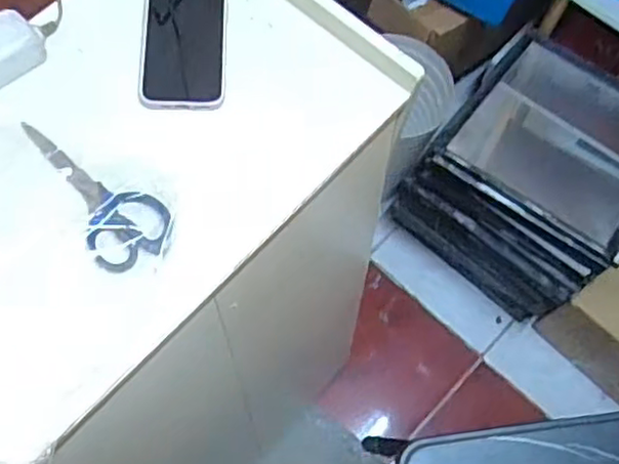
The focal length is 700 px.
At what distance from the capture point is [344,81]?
0.640m

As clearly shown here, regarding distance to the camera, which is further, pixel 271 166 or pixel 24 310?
pixel 271 166

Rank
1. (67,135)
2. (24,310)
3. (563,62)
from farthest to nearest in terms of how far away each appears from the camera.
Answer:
(563,62) > (67,135) > (24,310)

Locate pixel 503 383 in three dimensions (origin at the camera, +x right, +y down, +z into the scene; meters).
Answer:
(0.355, 0.279, 1.295)

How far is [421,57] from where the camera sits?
1262mm

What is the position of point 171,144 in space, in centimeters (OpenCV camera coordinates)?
(-11.5, -7.2, 57.8)

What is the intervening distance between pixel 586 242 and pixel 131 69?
2.672 ft

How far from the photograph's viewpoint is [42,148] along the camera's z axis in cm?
56.9

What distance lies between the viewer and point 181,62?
0.621 meters

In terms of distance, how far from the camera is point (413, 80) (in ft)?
2.070

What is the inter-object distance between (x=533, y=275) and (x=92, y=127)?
867 mm

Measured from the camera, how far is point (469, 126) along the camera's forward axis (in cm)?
164.5

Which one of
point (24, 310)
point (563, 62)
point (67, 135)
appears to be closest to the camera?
point (24, 310)

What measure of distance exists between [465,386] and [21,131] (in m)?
0.939

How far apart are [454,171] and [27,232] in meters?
0.837

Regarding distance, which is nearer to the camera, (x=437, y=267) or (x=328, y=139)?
(x=328, y=139)

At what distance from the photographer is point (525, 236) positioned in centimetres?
120.0

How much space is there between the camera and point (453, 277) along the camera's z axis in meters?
1.406

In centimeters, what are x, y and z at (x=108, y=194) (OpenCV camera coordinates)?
(-16.2, -3.0, 55.5)

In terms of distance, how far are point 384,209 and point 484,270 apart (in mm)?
226

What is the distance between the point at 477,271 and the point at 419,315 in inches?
5.46

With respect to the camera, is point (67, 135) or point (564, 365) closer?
point (67, 135)

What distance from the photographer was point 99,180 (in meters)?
0.560
